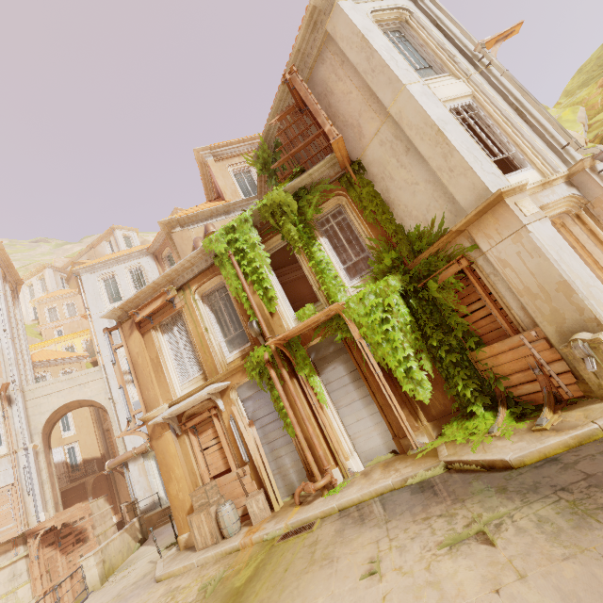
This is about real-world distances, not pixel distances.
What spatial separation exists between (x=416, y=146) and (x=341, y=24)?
472 centimetres

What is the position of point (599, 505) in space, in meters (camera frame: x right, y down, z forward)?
(3.61, 2.47, 3.65)

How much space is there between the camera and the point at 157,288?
1203 cm

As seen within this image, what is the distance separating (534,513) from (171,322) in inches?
466

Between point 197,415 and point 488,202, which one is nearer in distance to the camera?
point 488,202

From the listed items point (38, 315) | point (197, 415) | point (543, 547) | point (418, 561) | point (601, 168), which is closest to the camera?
point (543, 547)

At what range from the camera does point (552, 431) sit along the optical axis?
219 inches

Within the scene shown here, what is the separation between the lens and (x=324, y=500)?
25.9 ft

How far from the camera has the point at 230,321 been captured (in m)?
11.5

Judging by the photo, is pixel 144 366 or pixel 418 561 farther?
pixel 144 366

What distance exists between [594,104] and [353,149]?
56.9ft

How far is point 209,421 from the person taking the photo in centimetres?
1102

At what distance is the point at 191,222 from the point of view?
15.3 meters

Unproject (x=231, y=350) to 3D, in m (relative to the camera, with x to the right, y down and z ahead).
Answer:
(-2.63, 1.85, 11.28)

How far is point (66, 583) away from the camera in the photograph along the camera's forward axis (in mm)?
16844

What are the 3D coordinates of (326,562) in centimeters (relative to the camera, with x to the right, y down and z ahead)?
(45, 465, 538)

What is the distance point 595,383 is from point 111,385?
1068 inches

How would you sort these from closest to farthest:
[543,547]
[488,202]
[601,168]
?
[543,547]
[488,202]
[601,168]

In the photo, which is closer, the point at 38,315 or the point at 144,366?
the point at 144,366

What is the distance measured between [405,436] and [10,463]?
23805mm

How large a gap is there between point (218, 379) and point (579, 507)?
30.9ft

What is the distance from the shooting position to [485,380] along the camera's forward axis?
7.76m

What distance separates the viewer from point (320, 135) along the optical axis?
34.8ft
